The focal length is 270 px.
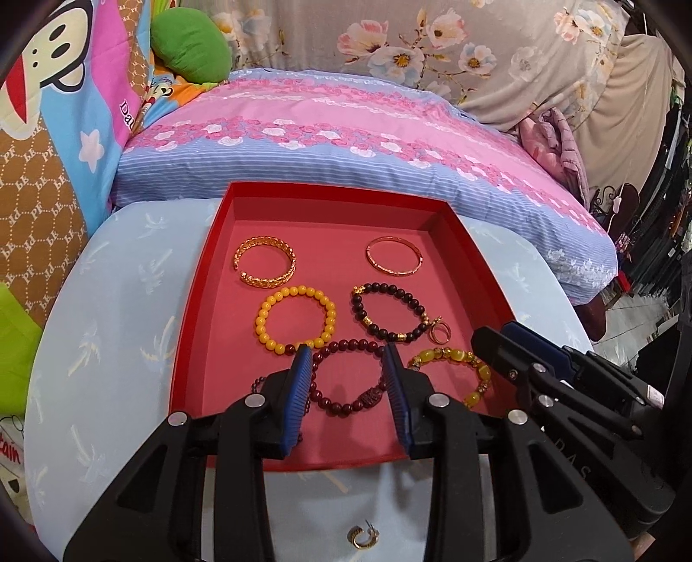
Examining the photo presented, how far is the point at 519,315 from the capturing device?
25.7 centimetres

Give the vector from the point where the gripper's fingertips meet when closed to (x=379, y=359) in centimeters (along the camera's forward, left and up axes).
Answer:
(6.7, -2.6, -2.6)

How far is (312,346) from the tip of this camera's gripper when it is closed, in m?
0.067

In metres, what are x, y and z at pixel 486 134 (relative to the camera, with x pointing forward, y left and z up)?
(0.794, -0.529, 0.553)

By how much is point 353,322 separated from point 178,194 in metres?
0.307

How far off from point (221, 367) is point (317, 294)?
0.322 feet

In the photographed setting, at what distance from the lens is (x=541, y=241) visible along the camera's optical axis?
1.411 feet

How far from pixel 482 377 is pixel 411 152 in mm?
374

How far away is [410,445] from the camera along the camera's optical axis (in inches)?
2.54

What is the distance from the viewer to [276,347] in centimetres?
18.4

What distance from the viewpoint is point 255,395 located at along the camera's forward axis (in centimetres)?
7.8

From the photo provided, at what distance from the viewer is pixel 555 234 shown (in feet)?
1.389

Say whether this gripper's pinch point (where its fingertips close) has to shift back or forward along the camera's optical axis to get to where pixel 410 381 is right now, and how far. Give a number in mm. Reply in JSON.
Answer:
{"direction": "back", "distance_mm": 40}

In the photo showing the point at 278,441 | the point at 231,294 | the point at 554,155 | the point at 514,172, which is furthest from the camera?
the point at 554,155

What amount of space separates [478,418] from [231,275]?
0.708 ft

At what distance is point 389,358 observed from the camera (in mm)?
108

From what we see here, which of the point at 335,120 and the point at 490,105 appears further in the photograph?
the point at 490,105

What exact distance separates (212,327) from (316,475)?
0.133 meters

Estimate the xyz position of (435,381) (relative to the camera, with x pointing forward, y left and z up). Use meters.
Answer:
(0.192, -0.070, -0.079)

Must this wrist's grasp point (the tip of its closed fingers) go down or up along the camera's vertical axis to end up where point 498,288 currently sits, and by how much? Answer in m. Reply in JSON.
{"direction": "up", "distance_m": 0.028}

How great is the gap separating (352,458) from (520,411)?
4.77 inches

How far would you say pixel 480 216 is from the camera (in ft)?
1.308

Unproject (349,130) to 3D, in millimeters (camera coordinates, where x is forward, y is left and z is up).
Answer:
(425, -5, 271)

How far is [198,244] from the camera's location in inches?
9.41

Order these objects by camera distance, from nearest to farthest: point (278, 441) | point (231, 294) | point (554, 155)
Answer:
1. point (278, 441)
2. point (231, 294)
3. point (554, 155)

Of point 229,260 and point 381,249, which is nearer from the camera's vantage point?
point 229,260
